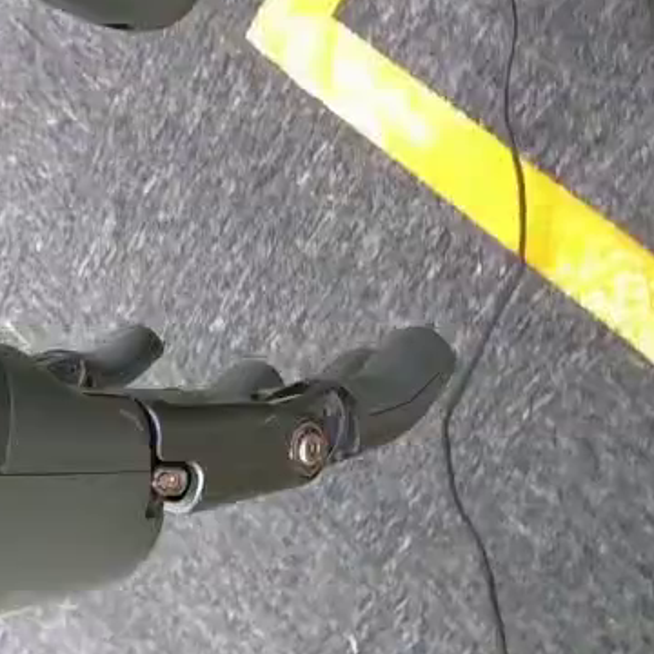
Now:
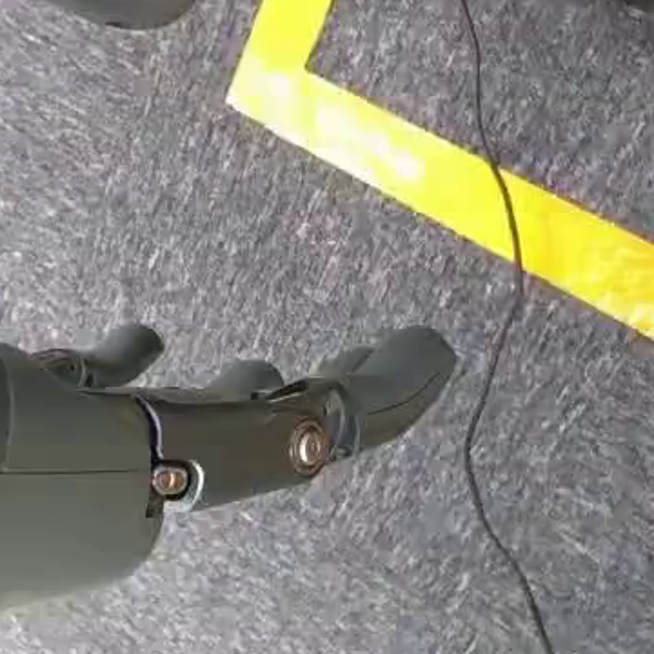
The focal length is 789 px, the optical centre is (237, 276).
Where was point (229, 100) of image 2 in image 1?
[250, 36]
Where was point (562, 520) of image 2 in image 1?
[509, 501]
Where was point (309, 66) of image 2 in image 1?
[337, 14]
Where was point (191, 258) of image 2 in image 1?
[188, 191]
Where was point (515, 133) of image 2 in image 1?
[533, 118]
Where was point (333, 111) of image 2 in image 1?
[353, 64]
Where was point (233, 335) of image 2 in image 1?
[219, 272]
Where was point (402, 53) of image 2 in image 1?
[433, 16]
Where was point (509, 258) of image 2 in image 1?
[505, 243]
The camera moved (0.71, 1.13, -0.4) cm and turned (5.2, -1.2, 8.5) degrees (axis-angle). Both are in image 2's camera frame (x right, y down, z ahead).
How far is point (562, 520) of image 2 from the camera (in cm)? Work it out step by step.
Same point in image 1: (509, 501)
Lens distortion: small
With the camera's turn undone = (509, 501) rotated by (-5.2, 1.2, -8.5) degrees = (573, 536)
Shift in y = 536 - 520 = 16 px
Pixels from centre = 536 - 276 = 260 px
Depth = (focal length · move down - pixels from centre · move ahead) / shift = (789 · 1.13 - 260 · (-0.4)) / 16 = (891.57 - (-104)) / 16 = 995.57 / 16 = 62.2 cm
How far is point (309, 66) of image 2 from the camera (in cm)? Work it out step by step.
Same point in image 1: (337, 14)
Lens distortion: small
With the camera's turn undone = (337, 14) rotated by (-5.2, 1.2, -8.5) degrees = (317, 78)
Shift in y = 78 - 66 = 12 px
Pixels from centre = 78 - 276 = -198 px
Depth = (focal length · move down - pixels from centre · move ahead) / shift = (789 · 1.13 - (-198) · (-0.4)) / 12 = (891.57 - 79.2) / 12 = 812.37 / 12 = 67.7 cm
